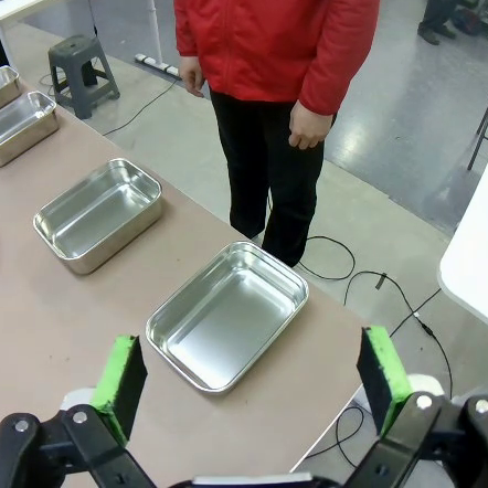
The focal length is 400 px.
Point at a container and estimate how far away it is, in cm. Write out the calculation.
Location: (215, 327)
Edge pixels: (176, 369), (276, 259)
Apparent size = √((276 − 176)² + (369 − 259)²) = 149 px
Physical size ≈ 18.6 cm
Depth = focal length × physical size / apparent size = 400 × 18.6 / 149 = 49.9 cm
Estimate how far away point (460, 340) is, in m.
1.33
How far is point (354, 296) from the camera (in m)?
1.49
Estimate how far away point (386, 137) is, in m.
2.07
